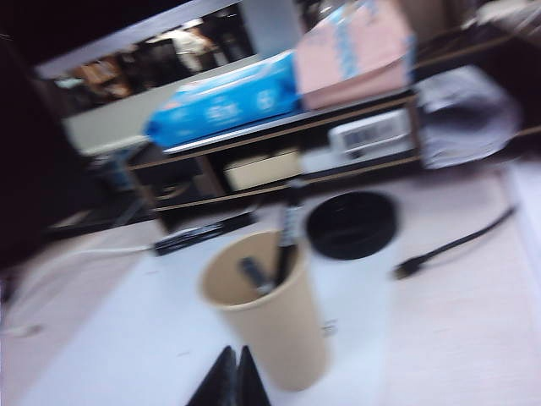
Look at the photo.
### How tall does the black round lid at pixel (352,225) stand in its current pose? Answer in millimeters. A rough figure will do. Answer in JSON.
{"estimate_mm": 18}

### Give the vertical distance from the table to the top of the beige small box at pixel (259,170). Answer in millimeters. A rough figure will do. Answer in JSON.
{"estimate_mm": 73}

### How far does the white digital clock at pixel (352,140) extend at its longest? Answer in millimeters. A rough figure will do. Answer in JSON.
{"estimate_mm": 84}

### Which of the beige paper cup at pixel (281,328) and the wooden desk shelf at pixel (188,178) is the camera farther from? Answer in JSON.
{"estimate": "wooden desk shelf"}

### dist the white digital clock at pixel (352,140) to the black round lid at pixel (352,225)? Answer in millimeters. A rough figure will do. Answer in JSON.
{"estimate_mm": 91}

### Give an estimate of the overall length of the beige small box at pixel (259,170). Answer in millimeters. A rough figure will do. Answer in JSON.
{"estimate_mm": 93}

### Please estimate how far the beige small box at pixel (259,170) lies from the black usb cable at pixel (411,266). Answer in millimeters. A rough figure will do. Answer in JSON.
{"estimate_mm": 219}

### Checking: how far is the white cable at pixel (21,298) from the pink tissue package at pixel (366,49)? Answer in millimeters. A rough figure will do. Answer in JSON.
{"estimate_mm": 542}

